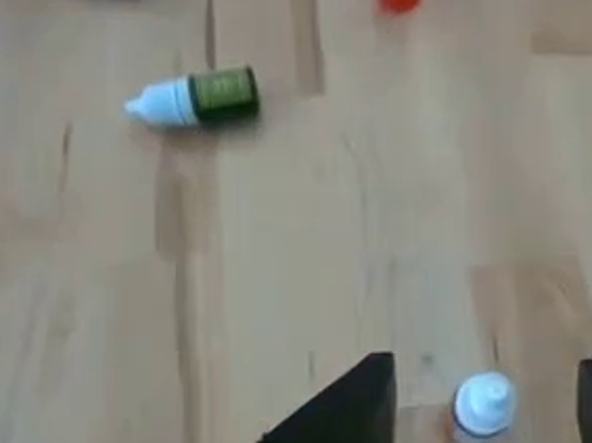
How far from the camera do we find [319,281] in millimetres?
243

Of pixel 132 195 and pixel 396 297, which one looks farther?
pixel 132 195

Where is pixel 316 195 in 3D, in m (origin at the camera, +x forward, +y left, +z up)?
(0.257, -0.009, 0.009)

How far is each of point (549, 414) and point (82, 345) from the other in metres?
0.158

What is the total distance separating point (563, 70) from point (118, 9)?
0.186 meters

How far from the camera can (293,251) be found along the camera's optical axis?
24.8 centimetres

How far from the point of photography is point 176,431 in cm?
22.5

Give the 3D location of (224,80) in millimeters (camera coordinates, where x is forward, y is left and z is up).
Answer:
(261, 24, 51)

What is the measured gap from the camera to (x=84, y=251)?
0.256m

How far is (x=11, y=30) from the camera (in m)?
0.301

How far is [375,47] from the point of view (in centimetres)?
28.6

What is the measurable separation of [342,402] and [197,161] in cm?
19.2

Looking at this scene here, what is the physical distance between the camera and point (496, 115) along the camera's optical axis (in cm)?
26.6

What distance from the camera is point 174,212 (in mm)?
260

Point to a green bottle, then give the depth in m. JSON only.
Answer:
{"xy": [195, 97], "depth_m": 0.262}

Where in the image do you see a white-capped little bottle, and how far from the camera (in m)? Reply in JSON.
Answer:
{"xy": [482, 404], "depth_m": 0.188}

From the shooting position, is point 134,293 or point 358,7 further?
point 358,7

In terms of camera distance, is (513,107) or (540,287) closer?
(540,287)

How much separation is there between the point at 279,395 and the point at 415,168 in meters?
0.099
